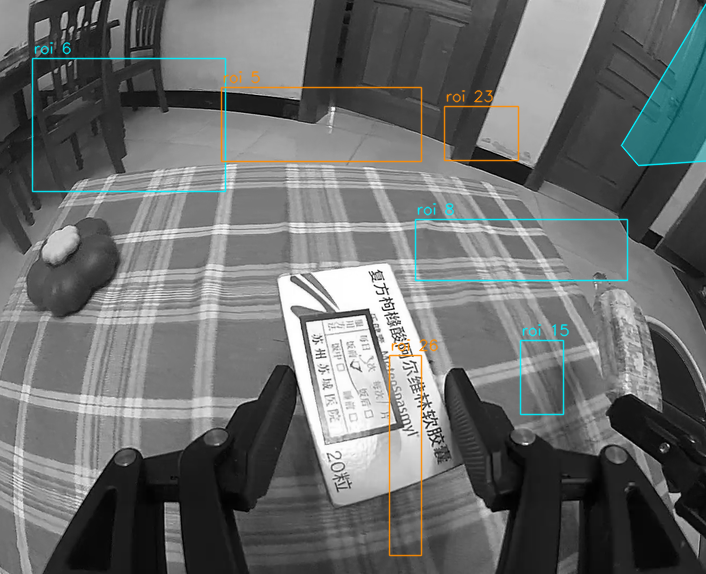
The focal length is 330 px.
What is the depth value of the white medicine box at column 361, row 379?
11.2 centimeters
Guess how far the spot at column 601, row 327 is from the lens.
14.6 centimeters
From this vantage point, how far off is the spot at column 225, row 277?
23.1 centimeters
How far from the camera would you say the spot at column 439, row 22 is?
131.3 centimeters
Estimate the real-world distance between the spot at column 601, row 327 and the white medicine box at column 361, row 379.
14.1 centimeters
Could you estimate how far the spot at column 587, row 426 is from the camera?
18.4 centimeters
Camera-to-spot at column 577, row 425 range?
18.5 centimeters
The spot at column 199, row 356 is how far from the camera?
18.9 centimeters
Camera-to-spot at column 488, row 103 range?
137.8 centimeters
